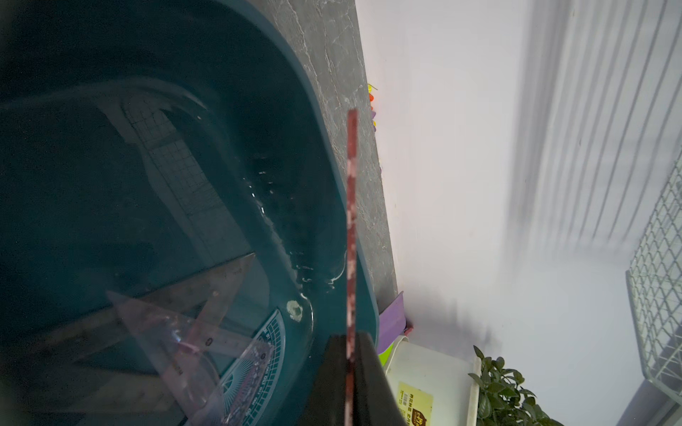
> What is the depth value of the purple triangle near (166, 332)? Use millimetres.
Approximately 120 millimetres.
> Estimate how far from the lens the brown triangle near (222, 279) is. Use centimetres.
Approximately 14.4 centimetres.
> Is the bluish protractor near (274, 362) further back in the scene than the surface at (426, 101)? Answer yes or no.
No.
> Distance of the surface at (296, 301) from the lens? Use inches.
Approximately 7.9 inches.
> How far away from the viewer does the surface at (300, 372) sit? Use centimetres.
Approximately 20.4 centimetres.
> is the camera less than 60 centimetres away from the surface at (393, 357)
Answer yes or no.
Yes.
